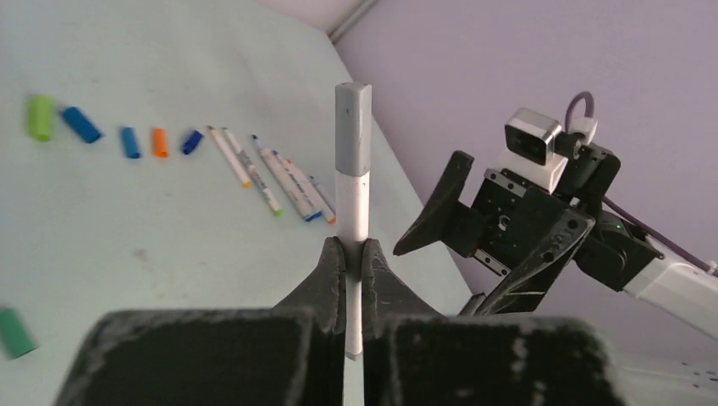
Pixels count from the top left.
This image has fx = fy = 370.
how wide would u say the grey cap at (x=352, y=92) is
1.2cm.
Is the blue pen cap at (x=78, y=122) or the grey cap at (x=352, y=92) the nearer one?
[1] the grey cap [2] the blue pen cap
1
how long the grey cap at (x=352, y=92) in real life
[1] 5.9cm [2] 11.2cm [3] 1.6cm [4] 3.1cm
4
